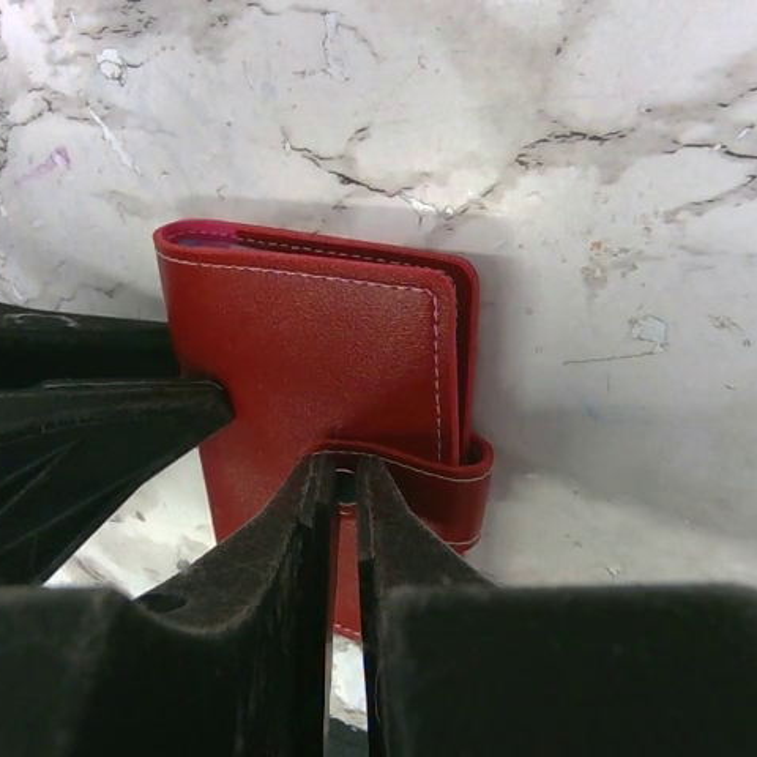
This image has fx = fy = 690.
- fingers to the red card holder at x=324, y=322 forward along the tool axis: 2.2 centimetres
